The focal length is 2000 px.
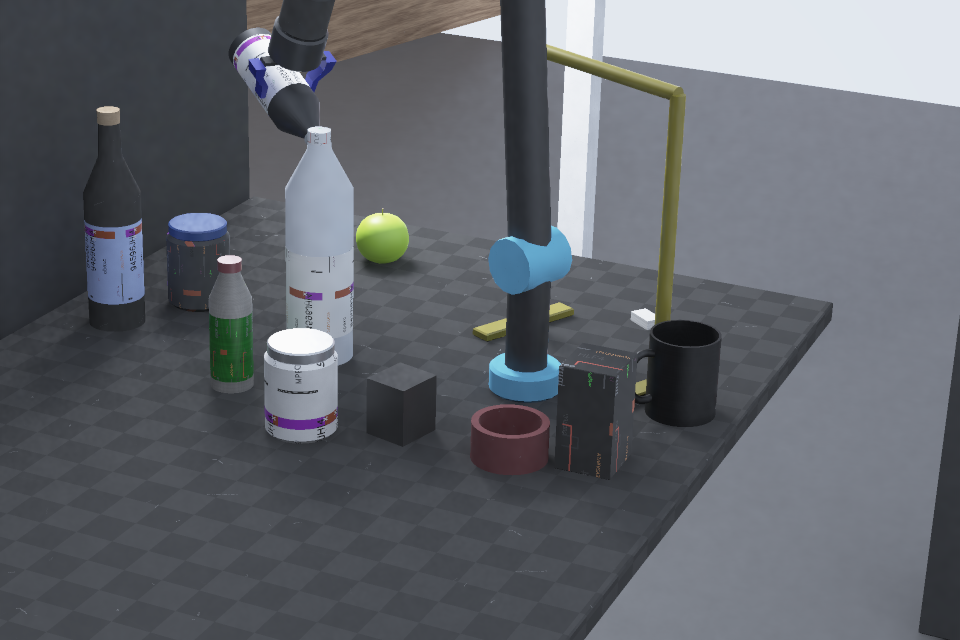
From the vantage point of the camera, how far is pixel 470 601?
2.084 m

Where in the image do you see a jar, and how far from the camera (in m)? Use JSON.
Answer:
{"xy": [301, 386], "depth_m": 2.378}

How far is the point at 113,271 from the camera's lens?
8.790 ft

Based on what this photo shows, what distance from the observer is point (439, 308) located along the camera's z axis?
9.261 feet

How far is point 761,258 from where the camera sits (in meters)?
5.390

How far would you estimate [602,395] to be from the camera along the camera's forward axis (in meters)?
2.312

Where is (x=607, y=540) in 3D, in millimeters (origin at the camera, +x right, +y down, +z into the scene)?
(141, 244, 2213)

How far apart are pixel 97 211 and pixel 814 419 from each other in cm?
223.0

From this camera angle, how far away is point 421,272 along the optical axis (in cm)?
295.0

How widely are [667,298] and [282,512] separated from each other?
0.590 metres

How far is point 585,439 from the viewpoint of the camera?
7.681 feet

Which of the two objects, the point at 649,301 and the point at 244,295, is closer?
the point at 244,295

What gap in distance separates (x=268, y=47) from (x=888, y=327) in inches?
103.54

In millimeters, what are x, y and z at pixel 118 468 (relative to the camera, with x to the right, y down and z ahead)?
(-423, 174, 2340)

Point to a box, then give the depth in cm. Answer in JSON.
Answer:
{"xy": [595, 410], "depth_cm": 232.2}

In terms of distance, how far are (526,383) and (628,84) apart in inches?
15.56

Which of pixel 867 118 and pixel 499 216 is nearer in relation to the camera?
pixel 499 216

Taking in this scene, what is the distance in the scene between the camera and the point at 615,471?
2363mm
